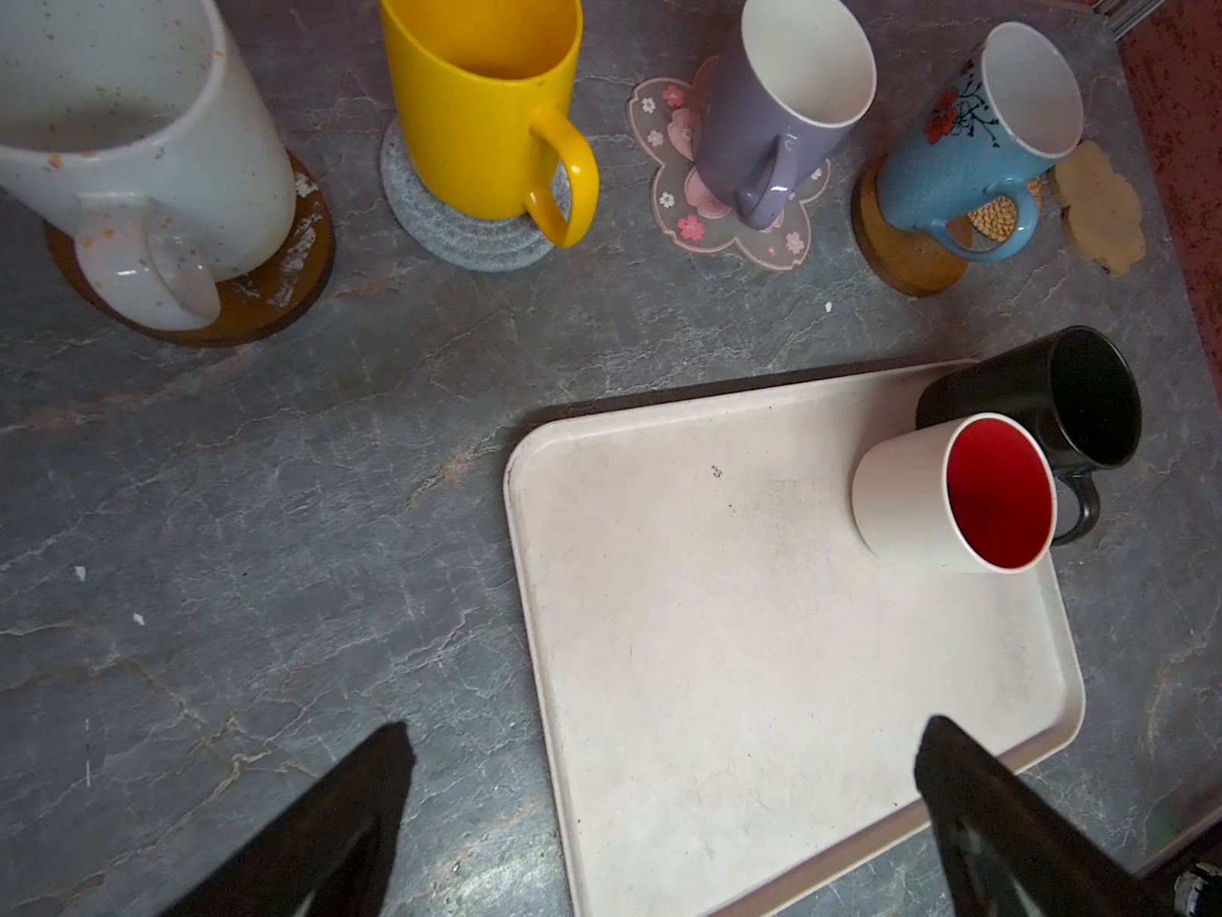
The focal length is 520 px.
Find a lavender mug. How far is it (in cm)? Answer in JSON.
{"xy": [794, 78], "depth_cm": 33.8}
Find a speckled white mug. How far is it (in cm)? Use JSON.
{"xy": [97, 103], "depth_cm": 21.8}
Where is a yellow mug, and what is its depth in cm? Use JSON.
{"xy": [473, 125], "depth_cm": 22.2}
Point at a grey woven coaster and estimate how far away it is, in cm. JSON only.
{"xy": [463, 240], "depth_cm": 29.0}
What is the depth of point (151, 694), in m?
0.223
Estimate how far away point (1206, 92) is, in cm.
54.4
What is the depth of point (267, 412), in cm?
25.3
